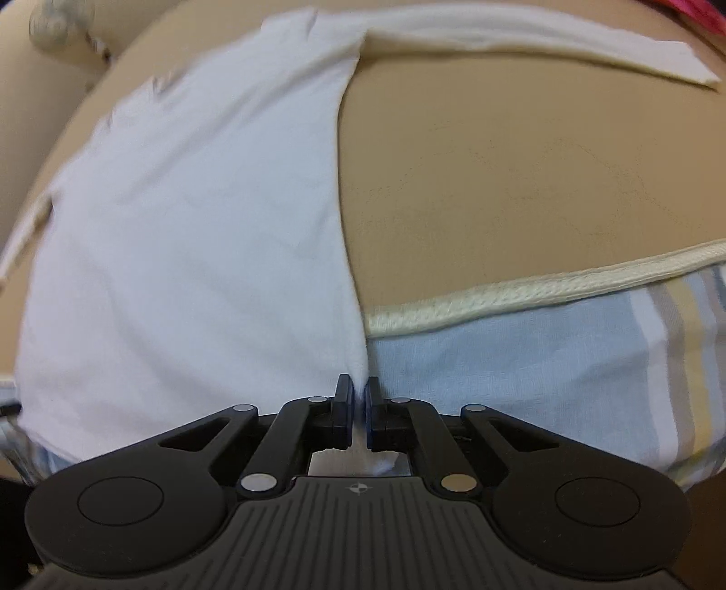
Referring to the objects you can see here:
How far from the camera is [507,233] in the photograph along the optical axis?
0.588 ft

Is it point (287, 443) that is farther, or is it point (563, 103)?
point (563, 103)

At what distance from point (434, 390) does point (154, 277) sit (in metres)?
0.22

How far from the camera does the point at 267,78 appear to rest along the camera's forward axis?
0.953 ft

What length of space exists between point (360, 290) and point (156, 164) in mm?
292

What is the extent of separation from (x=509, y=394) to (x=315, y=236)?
0.14 meters

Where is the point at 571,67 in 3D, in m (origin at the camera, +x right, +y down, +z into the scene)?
(0.199, -0.229, 0.217)

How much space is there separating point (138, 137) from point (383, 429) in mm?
470

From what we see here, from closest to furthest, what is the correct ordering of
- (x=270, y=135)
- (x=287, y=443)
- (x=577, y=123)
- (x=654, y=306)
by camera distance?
(x=287, y=443), (x=654, y=306), (x=577, y=123), (x=270, y=135)

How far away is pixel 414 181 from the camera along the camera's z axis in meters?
0.20

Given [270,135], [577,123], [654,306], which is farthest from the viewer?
[270,135]

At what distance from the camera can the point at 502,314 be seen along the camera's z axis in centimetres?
16.4

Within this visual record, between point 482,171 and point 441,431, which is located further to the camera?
point 482,171

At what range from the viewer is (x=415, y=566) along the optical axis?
0.04 metres

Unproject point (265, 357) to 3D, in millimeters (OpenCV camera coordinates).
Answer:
(-49, 25, 167)

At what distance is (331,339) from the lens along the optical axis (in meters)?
0.16

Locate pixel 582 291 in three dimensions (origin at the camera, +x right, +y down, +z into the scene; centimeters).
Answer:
(11.9, -0.9, 15.7)

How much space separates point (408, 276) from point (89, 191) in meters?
0.45

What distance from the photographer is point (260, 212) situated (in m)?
0.23

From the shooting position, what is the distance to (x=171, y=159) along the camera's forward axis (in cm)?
28.8

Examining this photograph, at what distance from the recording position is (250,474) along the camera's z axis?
0.06 m

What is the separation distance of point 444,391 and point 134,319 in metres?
0.23
